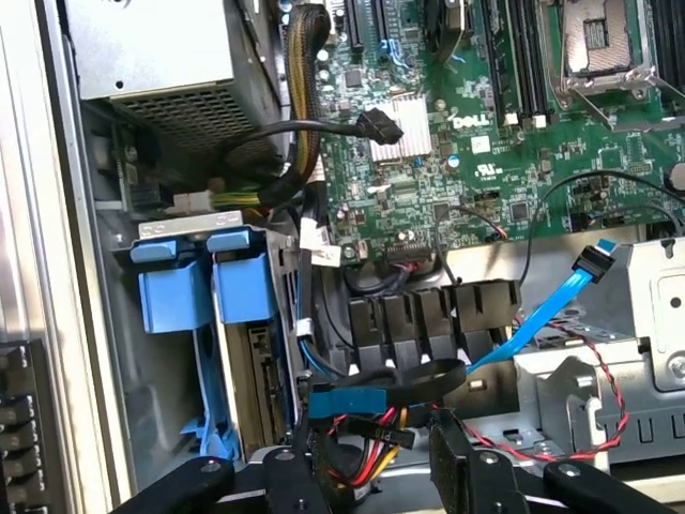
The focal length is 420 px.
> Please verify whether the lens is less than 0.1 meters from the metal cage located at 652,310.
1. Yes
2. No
2
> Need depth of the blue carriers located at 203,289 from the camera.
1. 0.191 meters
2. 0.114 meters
1
